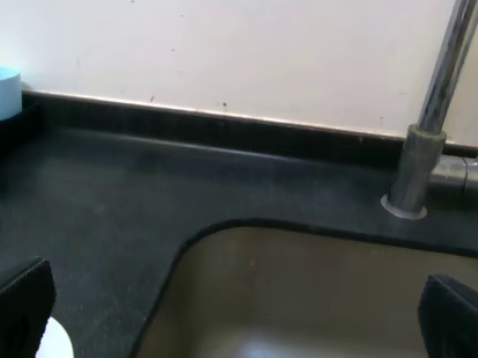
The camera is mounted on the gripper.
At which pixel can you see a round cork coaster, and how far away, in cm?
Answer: not found
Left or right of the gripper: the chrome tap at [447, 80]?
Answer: right
